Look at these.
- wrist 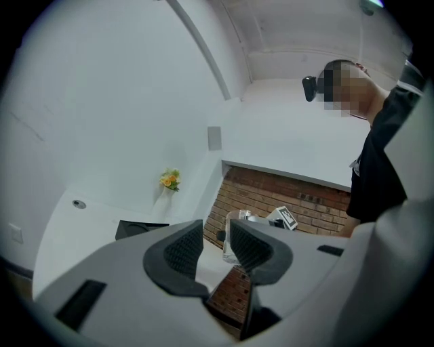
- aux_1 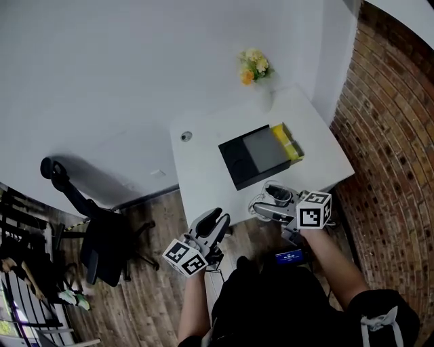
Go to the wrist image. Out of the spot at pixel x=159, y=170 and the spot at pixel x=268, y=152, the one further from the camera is the spot at pixel x=268, y=152.
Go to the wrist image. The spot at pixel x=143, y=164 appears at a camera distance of 52.0 cm.
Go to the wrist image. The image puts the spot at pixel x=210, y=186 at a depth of 87.4 cm.
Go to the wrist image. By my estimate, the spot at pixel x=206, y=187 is 83.3 cm from the camera.
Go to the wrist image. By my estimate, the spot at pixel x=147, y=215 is 57.6 cm from the camera.
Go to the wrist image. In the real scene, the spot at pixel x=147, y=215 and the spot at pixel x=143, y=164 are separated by 33.4 cm, point to point.
